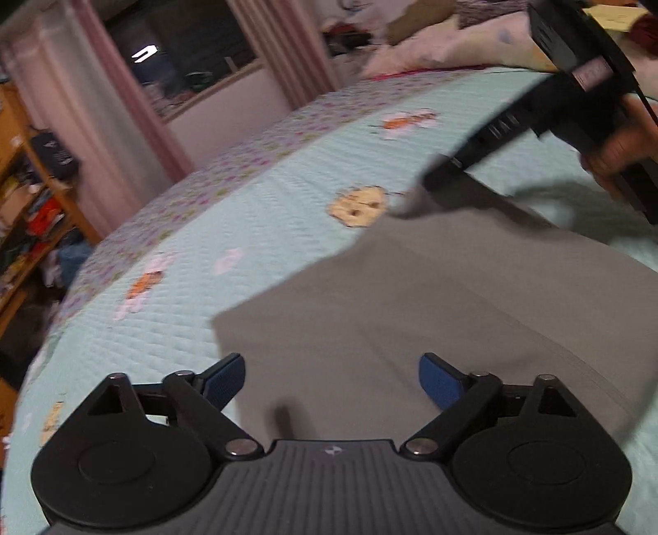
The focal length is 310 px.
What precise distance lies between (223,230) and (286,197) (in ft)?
0.391

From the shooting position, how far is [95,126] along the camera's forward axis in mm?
1383

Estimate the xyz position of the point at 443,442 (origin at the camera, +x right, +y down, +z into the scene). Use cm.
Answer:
(2.5, 3.6, 6.1)

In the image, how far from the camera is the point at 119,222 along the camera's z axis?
175.6 cm

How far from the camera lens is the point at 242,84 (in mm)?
1820

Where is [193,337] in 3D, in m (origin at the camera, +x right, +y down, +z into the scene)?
(-0.148, 0.056, 0.300)

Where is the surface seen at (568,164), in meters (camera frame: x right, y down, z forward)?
(0.266, -0.135, 0.252)

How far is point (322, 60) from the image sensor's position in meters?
1.788

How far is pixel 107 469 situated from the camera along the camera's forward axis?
42mm

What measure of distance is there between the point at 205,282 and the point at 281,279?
13.3 cm

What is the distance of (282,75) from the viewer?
1.820 meters

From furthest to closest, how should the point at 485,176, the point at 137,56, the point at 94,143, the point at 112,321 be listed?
the point at 137,56 > the point at 94,143 > the point at 112,321 > the point at 485,176

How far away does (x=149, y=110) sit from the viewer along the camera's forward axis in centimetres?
156.9

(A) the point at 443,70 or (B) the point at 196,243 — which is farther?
(A) the point at 443,70

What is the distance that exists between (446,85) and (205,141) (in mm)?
1824

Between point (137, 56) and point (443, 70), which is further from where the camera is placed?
point (137, 56)

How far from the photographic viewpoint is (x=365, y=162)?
44.4 cm

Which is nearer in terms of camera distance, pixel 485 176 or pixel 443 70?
pixel 485 176

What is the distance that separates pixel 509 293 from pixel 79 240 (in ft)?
7.496

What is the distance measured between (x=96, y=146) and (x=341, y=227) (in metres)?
2.129

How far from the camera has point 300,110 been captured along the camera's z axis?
1.215 metres

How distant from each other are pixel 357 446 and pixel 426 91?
0.885 m

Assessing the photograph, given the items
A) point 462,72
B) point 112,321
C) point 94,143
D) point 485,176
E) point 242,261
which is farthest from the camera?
point 94,143
